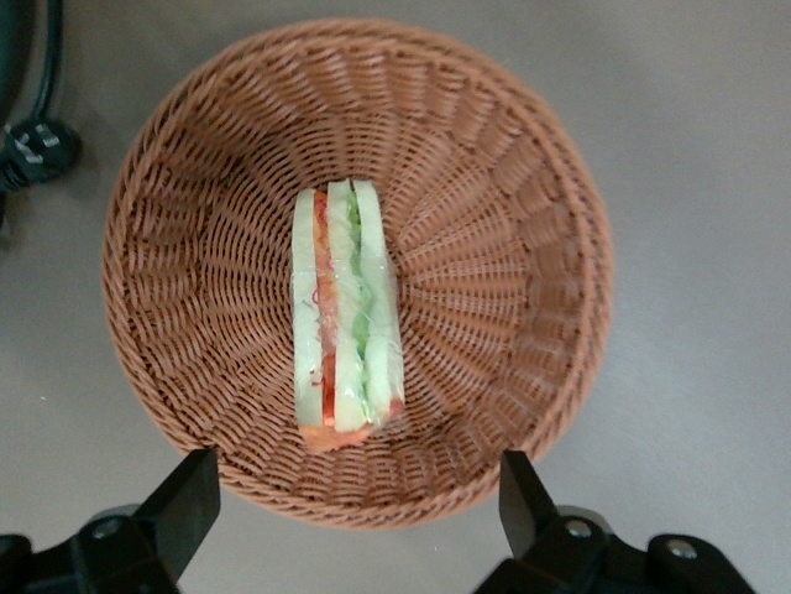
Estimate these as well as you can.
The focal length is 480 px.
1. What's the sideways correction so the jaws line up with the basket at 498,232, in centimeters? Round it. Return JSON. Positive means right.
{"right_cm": 8}
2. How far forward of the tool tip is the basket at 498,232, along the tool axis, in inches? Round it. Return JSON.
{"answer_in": 6}
